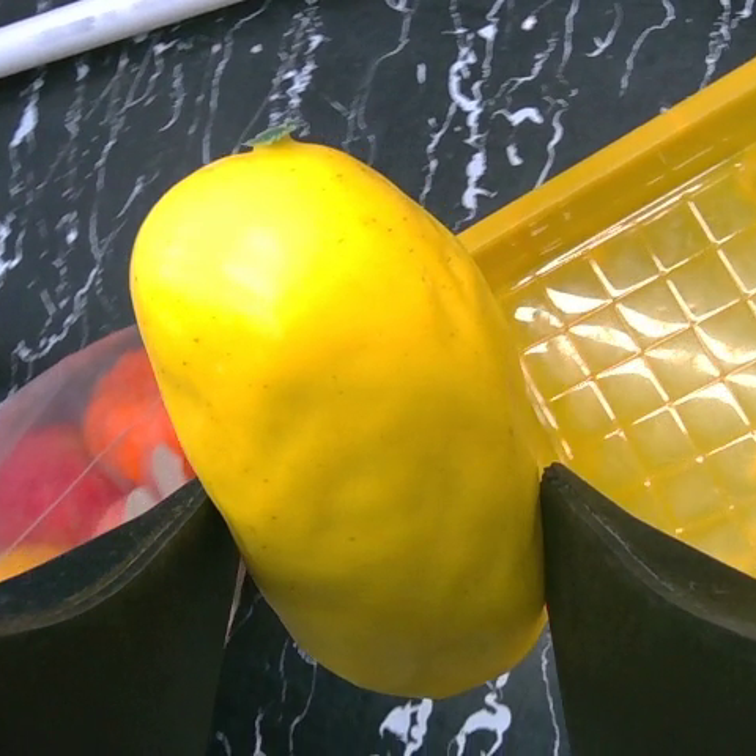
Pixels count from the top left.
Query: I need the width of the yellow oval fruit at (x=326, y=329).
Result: 0.057 m
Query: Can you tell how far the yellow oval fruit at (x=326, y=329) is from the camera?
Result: The camera is 0.092 m from the yellow oval fruit at (x=326, y=329).
